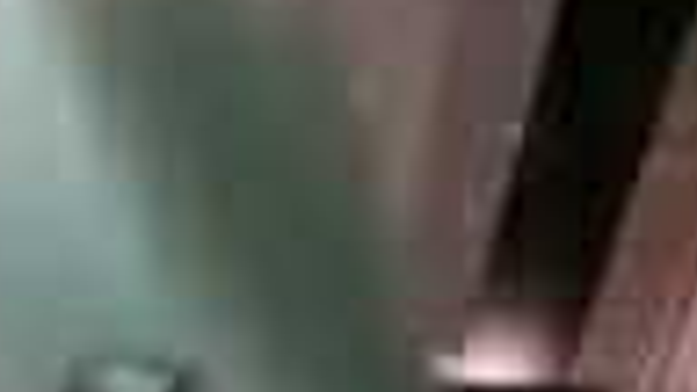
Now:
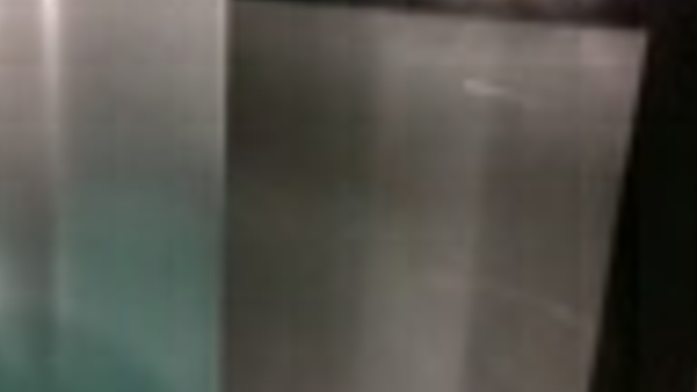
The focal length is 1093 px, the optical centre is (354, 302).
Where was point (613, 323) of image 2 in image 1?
out of view
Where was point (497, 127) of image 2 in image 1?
out of view
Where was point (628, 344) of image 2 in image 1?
out of view
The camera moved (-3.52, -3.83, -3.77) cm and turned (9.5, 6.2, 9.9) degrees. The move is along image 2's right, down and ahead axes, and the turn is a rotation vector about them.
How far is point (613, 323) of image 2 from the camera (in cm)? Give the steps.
Match in image 1: out of view, so can't triangulate
Estimated depth ≈ 19.2 cm
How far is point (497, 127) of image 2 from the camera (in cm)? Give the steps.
Match in image 1: out of view, so can't triangulate
Estimated depth ≈ 18.5 cm
